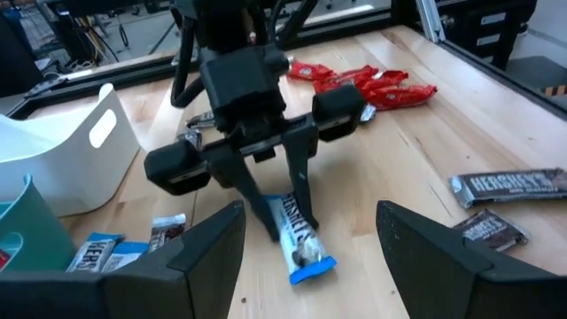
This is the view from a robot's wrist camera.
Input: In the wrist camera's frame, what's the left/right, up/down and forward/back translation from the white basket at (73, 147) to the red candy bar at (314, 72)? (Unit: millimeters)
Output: 232mm to the right, 117mm up and 157mm forward
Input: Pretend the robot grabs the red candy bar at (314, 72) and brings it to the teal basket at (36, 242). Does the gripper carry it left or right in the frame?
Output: left
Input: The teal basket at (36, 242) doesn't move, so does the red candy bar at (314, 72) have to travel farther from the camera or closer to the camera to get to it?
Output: closer
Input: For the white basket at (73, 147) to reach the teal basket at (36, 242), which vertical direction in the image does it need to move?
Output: down
